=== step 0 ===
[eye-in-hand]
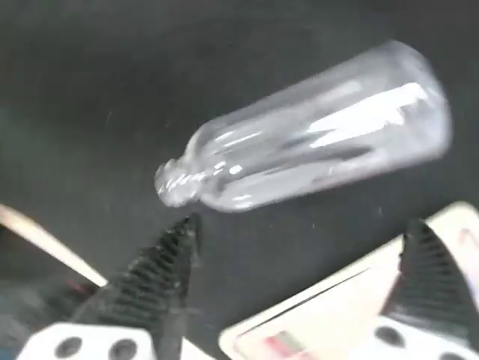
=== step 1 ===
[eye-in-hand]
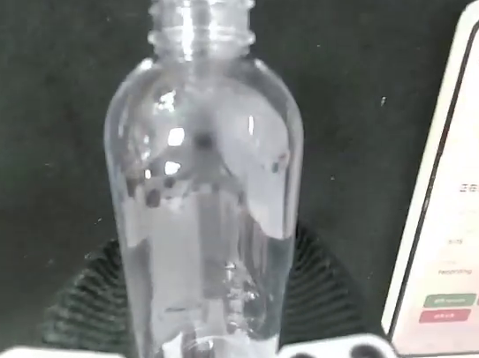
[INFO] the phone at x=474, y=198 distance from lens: 16.2 cm.
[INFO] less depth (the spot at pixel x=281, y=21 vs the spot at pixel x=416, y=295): The spot at pixel x=281, y=21.
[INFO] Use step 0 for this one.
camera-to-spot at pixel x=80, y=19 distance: 14.2 cm.
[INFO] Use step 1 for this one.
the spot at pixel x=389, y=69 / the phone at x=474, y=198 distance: 6.4 cm.
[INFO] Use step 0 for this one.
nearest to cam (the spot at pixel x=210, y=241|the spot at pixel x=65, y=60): The spot at pixel x=65, y=60.
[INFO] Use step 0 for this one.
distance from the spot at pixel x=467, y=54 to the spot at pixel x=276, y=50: 8.2 cm.
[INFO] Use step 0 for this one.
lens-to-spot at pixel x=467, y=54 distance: 14.6 cm.
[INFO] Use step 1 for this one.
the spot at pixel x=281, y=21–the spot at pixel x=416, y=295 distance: 13.3 cm.
